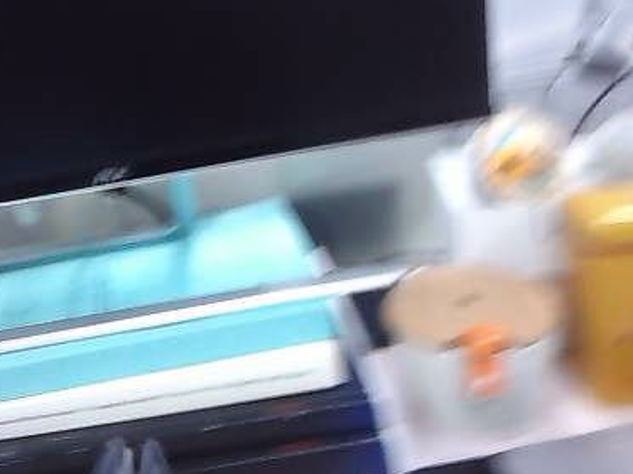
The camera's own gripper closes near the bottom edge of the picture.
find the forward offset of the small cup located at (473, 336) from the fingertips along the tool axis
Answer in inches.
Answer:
10.6in
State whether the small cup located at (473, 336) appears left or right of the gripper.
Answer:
right
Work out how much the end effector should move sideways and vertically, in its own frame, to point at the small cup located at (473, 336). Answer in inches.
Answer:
right by 6.1in, down by 9.5in
